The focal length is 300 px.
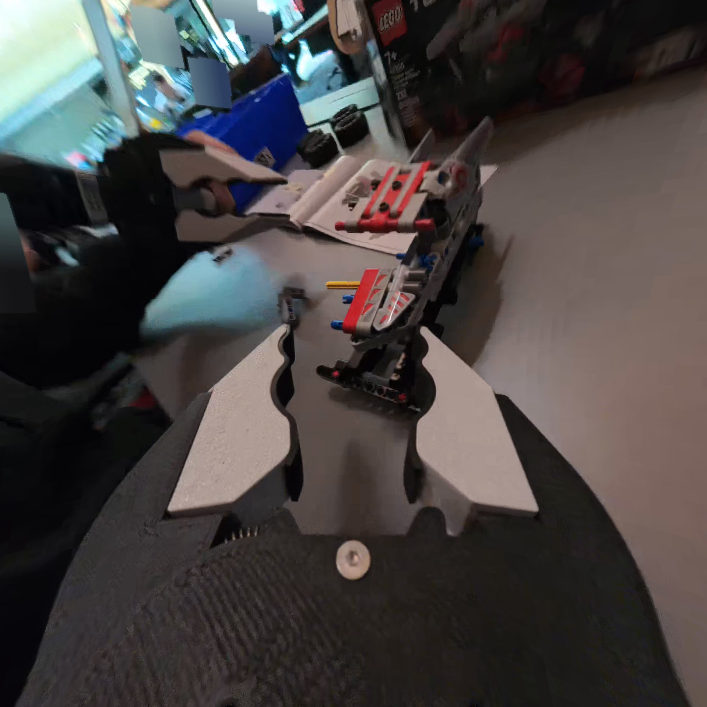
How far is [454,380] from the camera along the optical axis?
0.096 metres

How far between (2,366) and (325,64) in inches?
230.21

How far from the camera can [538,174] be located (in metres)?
0.250

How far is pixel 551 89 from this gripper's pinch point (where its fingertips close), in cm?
32.5

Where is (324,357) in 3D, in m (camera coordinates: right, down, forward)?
(-0.024, 0.003, 0.243)

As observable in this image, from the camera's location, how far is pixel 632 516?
11.9 cm

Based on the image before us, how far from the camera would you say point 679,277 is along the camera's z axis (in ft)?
0.519

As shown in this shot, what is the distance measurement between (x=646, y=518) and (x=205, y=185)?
0.346 m

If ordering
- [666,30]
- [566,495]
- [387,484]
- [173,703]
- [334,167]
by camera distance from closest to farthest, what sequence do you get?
[173,703]
[566,495]
[387,484]
[666,30]
[334,167]

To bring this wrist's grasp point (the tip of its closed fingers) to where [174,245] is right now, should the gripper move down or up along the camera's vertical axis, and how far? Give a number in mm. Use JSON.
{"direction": "up", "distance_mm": 83}

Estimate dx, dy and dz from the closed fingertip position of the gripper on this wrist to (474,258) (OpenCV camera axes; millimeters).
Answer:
(94, -59, 78)

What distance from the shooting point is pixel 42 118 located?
401.9 centimetres

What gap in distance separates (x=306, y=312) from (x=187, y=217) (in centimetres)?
12.8

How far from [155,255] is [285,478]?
345mm

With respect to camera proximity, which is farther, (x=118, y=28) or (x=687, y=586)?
(x=118, y=28)

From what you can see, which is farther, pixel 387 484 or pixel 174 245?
pixel 174 245

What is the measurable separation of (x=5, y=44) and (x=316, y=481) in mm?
6715

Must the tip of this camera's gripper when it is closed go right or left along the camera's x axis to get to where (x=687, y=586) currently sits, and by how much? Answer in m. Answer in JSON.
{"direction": "right", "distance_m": 0.117}

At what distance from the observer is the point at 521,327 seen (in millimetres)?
183

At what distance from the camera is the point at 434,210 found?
15.2cm

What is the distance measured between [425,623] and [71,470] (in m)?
0.312

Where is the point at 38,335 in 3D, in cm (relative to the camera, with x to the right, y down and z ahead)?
(-33.6, -1.9, 31.7)

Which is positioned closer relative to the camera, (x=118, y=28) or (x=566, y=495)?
(x=566, y=495)

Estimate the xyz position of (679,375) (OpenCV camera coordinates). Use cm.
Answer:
(15.0, 1.0, 13.6)

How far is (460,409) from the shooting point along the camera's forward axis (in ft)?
0.278

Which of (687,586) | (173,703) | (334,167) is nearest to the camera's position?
(173,703)

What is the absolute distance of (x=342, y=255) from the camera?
0.316m
